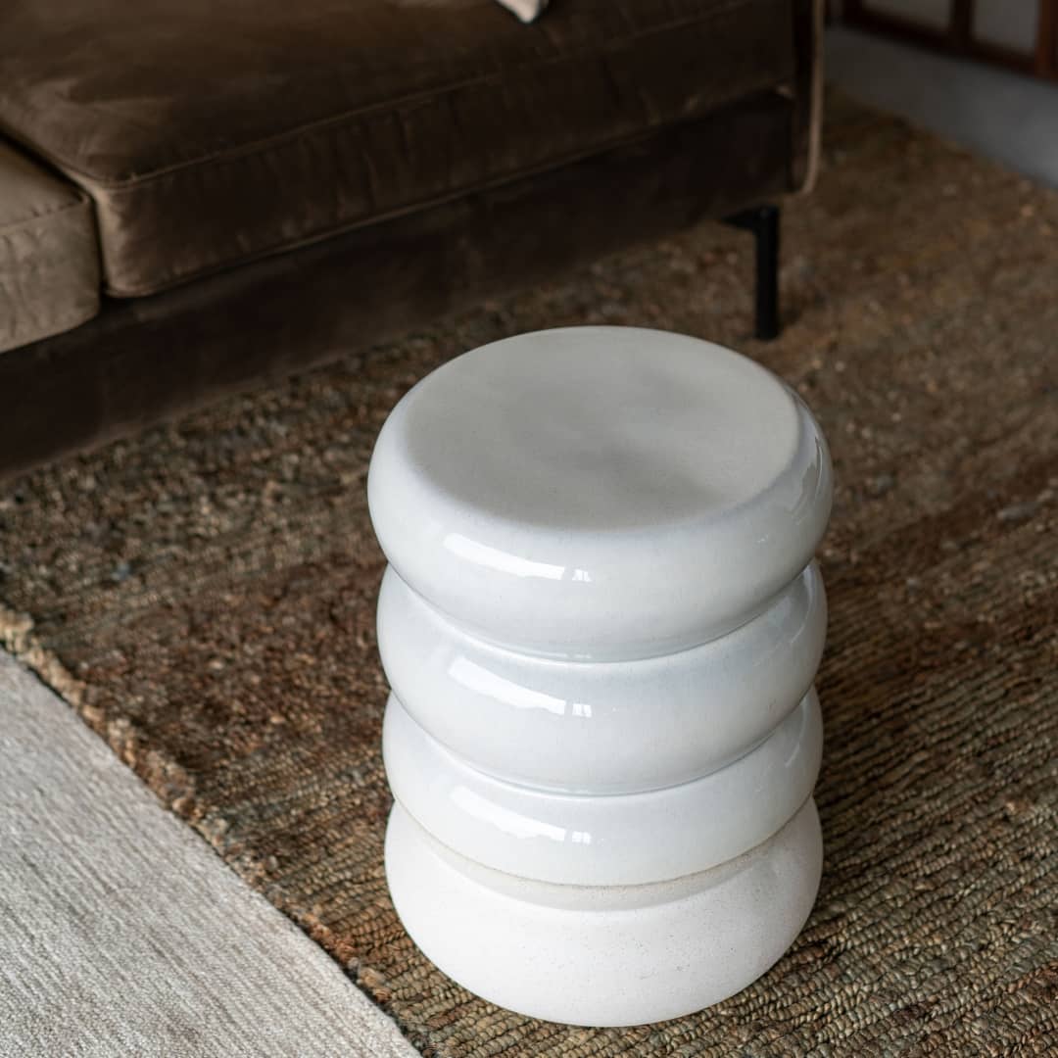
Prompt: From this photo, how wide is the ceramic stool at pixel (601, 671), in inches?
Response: 12.3 in

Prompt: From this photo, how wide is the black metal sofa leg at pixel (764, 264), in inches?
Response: 1.0 in

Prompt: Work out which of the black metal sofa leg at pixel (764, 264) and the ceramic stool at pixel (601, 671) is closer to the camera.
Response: the ceramic stool

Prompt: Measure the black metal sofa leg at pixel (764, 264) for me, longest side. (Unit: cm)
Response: 16.0 cm

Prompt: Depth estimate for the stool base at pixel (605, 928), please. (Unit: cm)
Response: 173.7 cm

